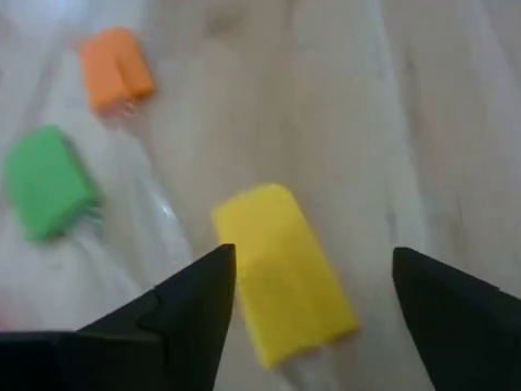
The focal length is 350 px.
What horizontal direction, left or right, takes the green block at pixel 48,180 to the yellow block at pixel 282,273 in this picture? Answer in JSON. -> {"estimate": "right"}
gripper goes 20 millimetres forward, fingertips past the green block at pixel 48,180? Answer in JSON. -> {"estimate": false}
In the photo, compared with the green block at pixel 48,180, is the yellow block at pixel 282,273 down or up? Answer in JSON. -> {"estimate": "down"}
